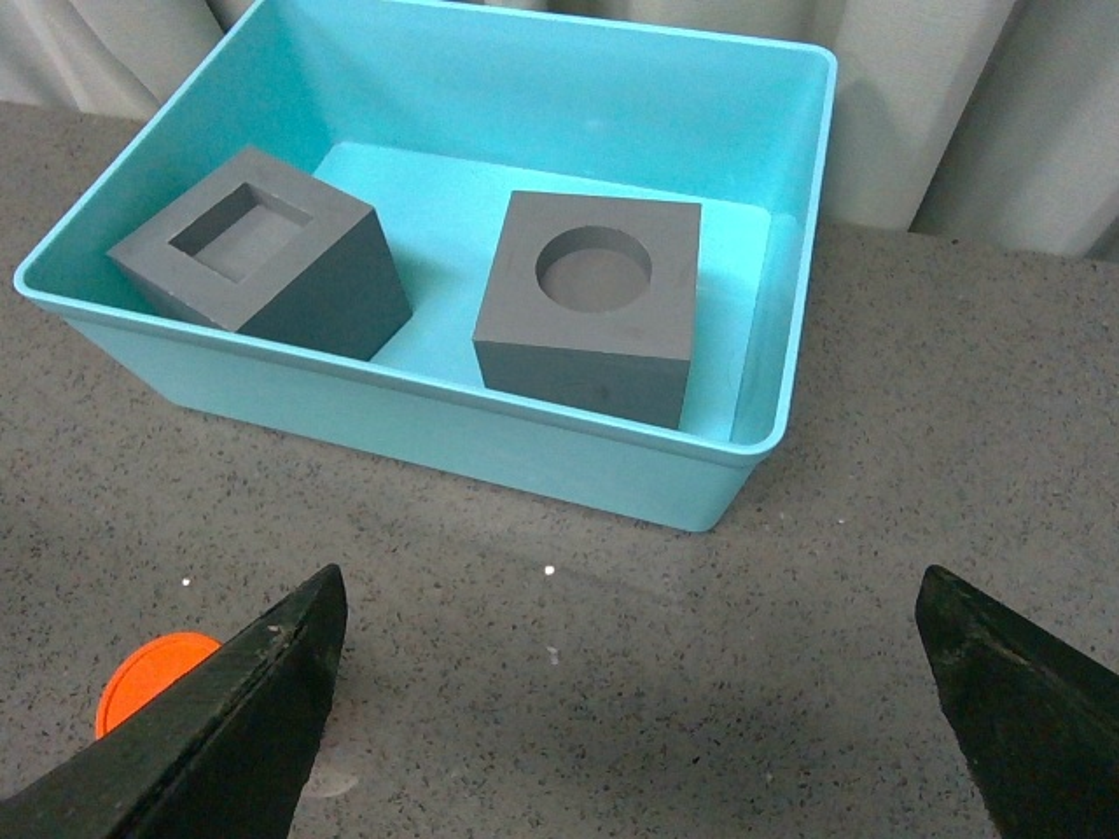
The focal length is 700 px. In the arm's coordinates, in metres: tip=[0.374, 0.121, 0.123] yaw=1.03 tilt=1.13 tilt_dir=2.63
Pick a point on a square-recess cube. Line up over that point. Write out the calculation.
Square-recess cube: pixel (263, 252)
Going straight down, the gripper lands at: (616, 786)
Offset right in the picture ≈ -0.162 m
Offset up in the picture ≈ 0.220 m
Picture right, in the arm's axes = (cos(yaw), sin(yaw)) = (cos(1.03), sin(1.03)) = (0.515, 0.857)
Picture up, in the arm's axes = (-sin(yaw), cos(yaw)) = (-0.857, 0.515)
Move = offset right × picture right + offset up × picture up = -0.162 × (0.515, 0.857) + 0.220 × (-0.857, 0.515) = (-0.272, -0.026) m
Goal = tip + move = (0.374, 0.121) + (-0.272, -0.026) = (0.102, 0.095) m
Distance to move = √((-0.272)² + (-0.026)²) = 0.273 m
Already lined up (within 0.02 m)? 0.273 ≥ 0.02, so no
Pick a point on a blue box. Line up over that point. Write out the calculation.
Blue box: pixel (429, 109)
Going straight down, the gripper lands at: (616, 786)
Offset right in the picture ≈ -0.103 m
Offset up in the picture ≈ 0.374 m
Picture right, in the arm's axes = (cos(yaw), sin(yaw)) = (cos(1.03), sin(1.03)) = (0.515, 0.857)
Picture up, in the arm's axes = (-sin(yaw), cos(yaw)) = (-0.857, 0.515)
Move = offset right × picture right + offset up × picture up = -0.103 × (0.515, 0.857) + 0.374 × (-0.857, 0.515) = (-0.374, 0.104) m
Goal = tip + move = (0.374, 0.121) + (-0.374, 0.104) = (0.000, 0.225) m
Distance to move = √((-0.374)² + 0.104²) = 0.388 m
Already lined up (within 0.02 m)? 0.388 ≥ 0.02, so no
